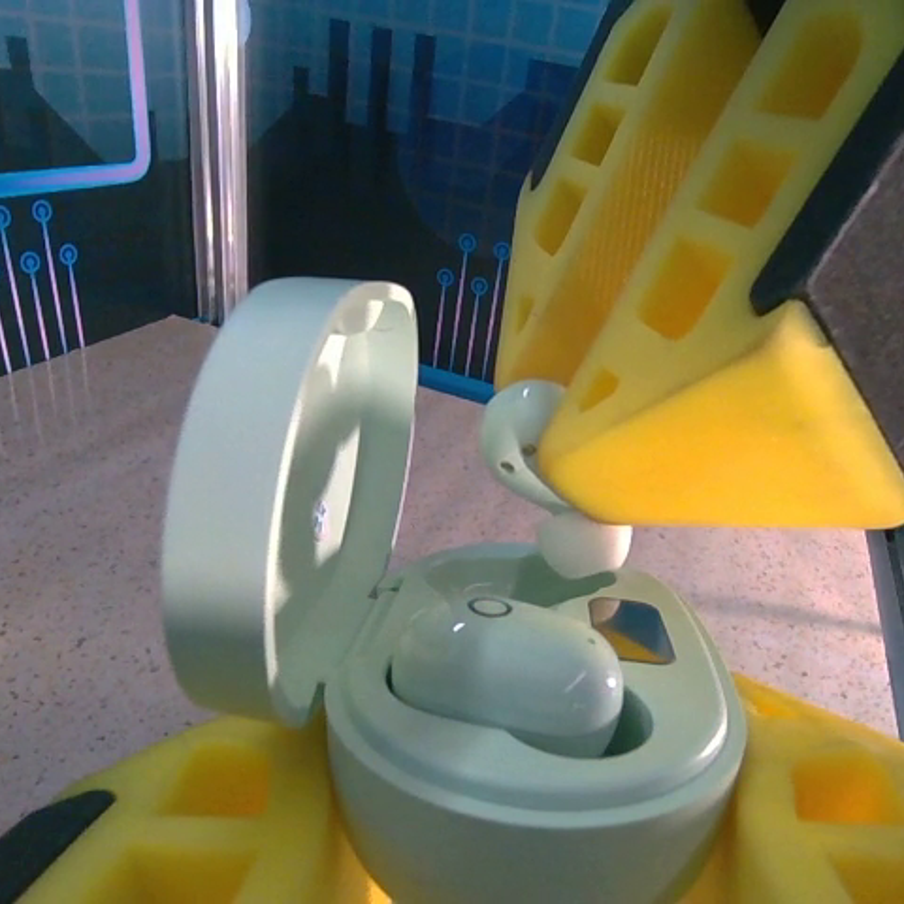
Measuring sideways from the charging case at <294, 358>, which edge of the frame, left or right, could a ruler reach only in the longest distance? Right
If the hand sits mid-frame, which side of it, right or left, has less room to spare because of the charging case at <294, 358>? Left
